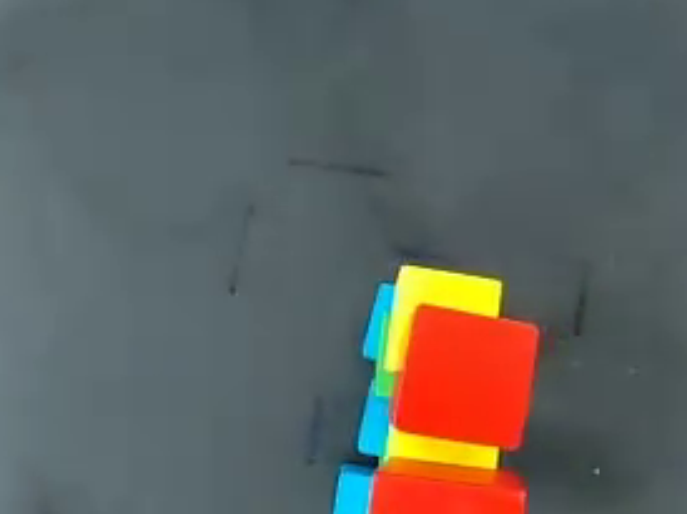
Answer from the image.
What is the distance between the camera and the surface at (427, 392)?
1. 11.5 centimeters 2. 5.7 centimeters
1
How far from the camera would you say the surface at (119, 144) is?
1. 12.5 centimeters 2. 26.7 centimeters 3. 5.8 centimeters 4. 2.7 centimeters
2
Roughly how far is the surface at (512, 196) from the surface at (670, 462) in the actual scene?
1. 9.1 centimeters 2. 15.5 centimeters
2
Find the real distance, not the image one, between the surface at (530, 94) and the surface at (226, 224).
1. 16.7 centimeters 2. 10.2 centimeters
1
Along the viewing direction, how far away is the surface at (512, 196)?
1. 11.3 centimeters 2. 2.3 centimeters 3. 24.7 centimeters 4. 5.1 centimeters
3
